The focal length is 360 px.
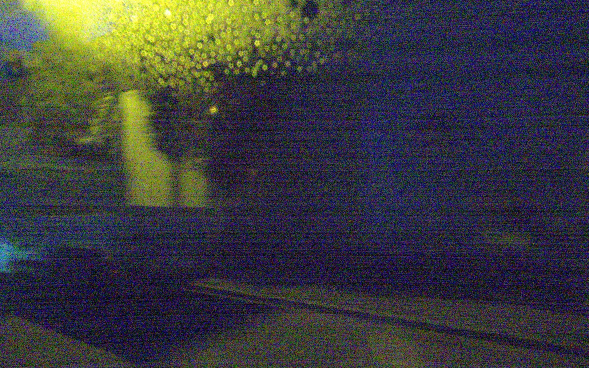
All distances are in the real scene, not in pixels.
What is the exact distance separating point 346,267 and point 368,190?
7.71 ft

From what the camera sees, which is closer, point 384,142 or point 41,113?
point 384,142

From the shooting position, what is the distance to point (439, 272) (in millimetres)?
7025

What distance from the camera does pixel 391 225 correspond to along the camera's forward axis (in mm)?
8836

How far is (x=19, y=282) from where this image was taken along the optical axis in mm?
6735

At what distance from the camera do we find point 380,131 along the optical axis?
9066mm

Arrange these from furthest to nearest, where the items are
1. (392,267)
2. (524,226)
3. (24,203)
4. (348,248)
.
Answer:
(348,248), (392,267), (24,203), (524,226)

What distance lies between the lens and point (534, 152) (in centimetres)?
743

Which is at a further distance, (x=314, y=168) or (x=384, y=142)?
(x=314, y=168)

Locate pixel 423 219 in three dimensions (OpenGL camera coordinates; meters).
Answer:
(3.05, -0.81, -8.47)

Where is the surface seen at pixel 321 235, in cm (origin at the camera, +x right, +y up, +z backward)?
(74, -138, -982)

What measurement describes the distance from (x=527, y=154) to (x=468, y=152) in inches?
42.9

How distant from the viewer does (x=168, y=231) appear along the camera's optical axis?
4.89m

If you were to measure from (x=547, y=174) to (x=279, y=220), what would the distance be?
6.53 meters

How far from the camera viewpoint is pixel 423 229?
845 centimetres

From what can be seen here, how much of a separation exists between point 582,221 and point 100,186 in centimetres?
949

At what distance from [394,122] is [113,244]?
271 inches

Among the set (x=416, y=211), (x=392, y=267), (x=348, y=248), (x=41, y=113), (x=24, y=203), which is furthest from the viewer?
(x=41, y=113)

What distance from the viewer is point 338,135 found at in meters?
9.65

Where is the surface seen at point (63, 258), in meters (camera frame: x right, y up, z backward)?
(-3.61, -1.11, -5.45)

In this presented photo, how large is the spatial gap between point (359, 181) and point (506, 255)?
4470mm

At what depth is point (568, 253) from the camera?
22.9 feet

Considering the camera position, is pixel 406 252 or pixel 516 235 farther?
pixel 406 252
